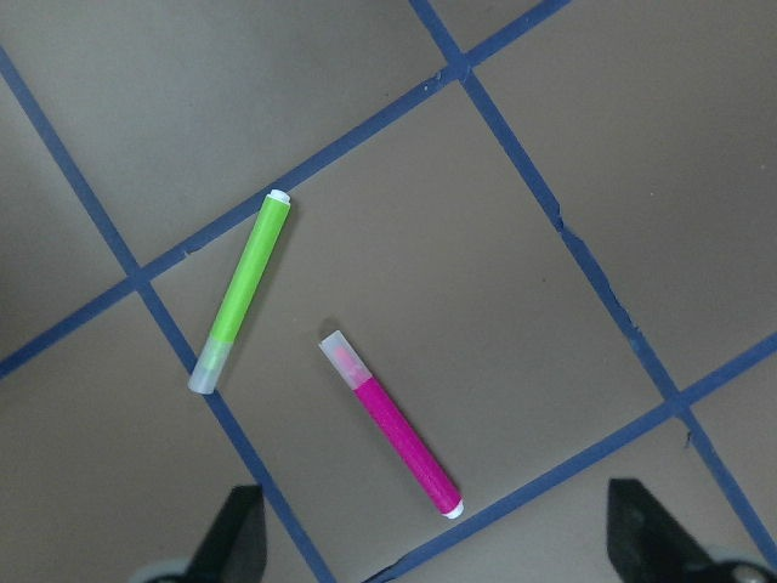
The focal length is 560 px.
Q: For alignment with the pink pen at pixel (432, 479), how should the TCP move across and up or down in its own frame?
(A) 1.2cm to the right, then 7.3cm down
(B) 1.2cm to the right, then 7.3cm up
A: A
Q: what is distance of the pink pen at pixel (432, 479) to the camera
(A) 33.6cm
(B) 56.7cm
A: A
